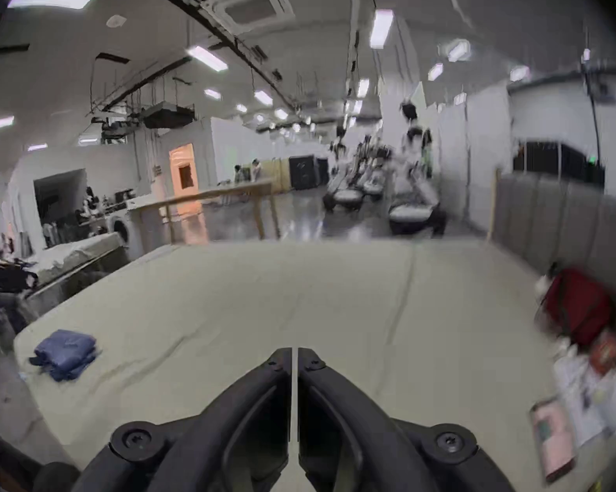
What's the depth to the point at <140, 198> (feet)?

7.5

The point at <464, 341> or the point at <447, 164>: which one is nearer the camera?

point at <464, 341>

Q: distance between the point at <286, 275> and the point at <388, 318> (feet)?

1.3

I need the actual distance from the point at <464, 341> to the point at <447, 164>, not the on-screen one. (in feet)

12.7

